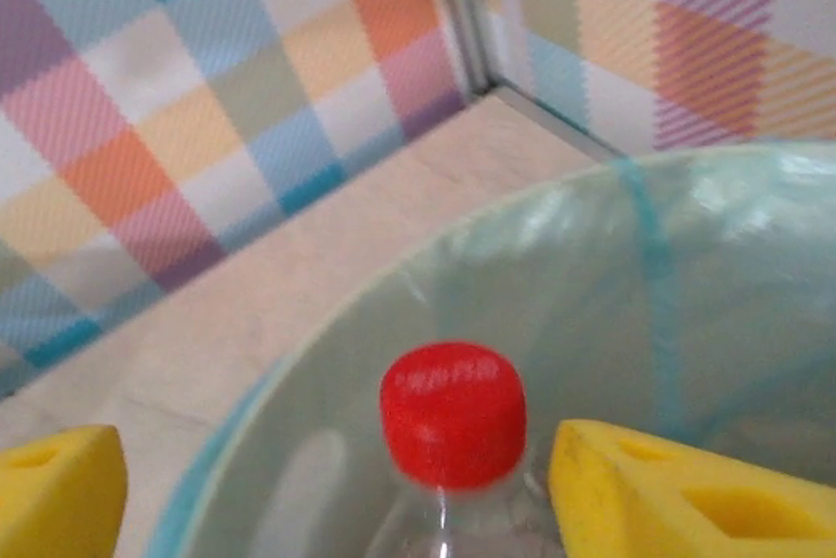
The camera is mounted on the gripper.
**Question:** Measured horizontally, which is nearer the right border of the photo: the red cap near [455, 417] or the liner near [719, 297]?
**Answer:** the liner

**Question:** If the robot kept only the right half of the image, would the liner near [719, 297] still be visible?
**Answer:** yes

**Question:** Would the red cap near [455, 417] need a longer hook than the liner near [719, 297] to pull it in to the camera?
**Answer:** no

